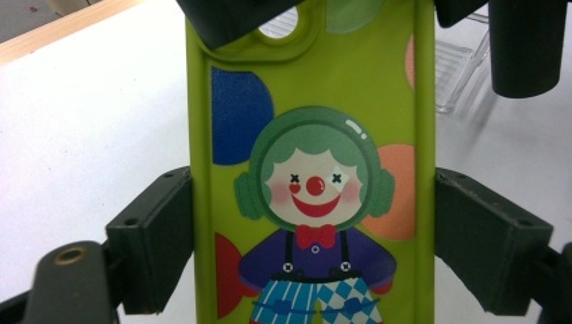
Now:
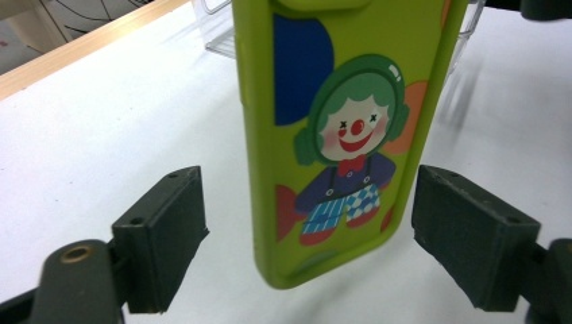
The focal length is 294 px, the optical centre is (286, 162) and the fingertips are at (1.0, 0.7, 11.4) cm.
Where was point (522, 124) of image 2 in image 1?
[554, 129]
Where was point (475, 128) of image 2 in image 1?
[499, 129]
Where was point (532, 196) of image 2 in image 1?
[556, 210]
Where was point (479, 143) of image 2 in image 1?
[502, 146]
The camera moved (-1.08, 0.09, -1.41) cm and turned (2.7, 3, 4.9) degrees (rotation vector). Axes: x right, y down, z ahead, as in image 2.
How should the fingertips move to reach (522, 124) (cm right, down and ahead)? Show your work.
In image 1: (554, 129)
Lens distortion: small
Corrected for the turn = (554, 129) rotated by (-2.7, -3, -4.9) degrees = (523, 123)
Disparity in x = 523 − 522 = 1 px, too small to triangulate
Depth ≈ 24.2 cm
Right of the camera ≈ 19.7 cm
Down from the camera ≈ -3.1 cm
Offset = (right, down, depth) − fingertips = (19.7, -3.1, 24.2) − (1.0, 0.7, 11.4) = (18.7, -3.8, 12.8) cm
Between the fingers? no
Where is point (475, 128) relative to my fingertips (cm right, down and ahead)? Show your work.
In image 1: (499, 129)
Lens distortion: small
Corrected for the turn = (499, 129) rotated by (-2.7, -3, -4.9) degrees = (472, 127)
Disparity in x = 472 − 475 = -3 px, too small to triangulate
Depth ≈ 24.2 cm
Right of the camera ≈ 15.8 cm
Down from the camera ≈ -2.8 cm
Offset = (right, down, depth) − fingertips = (15.8, -2.8, 24.2) − (1.0, 0.7, 11.4) = (14.8, -3.5, 12.8) cm
Between the fingers? no
